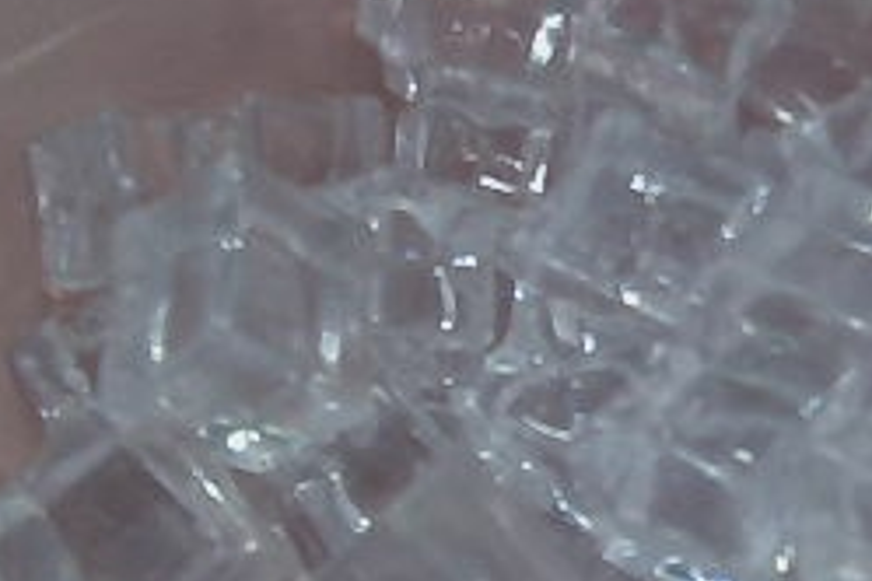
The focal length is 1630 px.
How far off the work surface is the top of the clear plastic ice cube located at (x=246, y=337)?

Approx. 7.8 cm.

